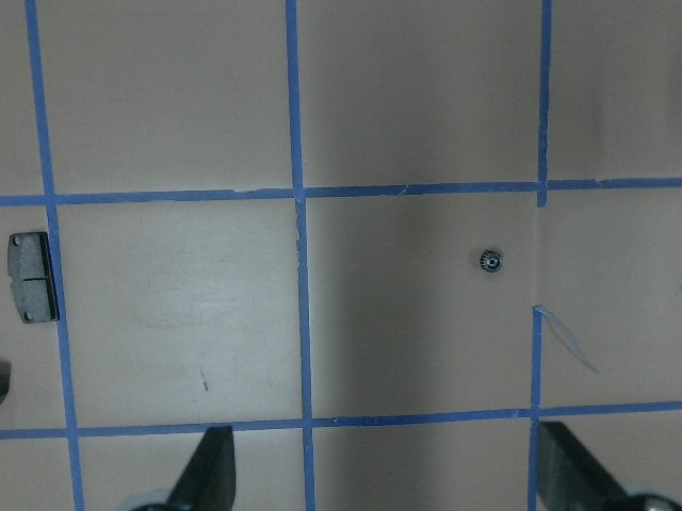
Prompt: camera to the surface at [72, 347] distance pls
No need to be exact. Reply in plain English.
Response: By my estimate, the surface at [72, 347] is 39 cm from the camera.

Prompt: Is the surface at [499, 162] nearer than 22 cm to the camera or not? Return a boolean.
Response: False

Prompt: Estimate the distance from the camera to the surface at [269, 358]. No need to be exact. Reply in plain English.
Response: The scene depth at the surface at [269, 358] is 40 cm.

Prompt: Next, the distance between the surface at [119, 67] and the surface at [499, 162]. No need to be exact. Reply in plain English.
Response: Going straight from the surface at [119, 67] to the surface at [499, 162] covers 29 cm.

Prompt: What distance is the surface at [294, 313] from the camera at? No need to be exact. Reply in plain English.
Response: The range from the camera to the surface at [294, 313] is 39 cm.

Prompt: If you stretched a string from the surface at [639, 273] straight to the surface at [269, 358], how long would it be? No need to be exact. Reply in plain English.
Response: The estimated distance from the surface at [269, 358] to the surface at [639, 273] is 31 cm.

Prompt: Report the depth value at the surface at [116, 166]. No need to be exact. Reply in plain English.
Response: From where the picture was taken, the surface at [116, 166] is about 37 cm away.

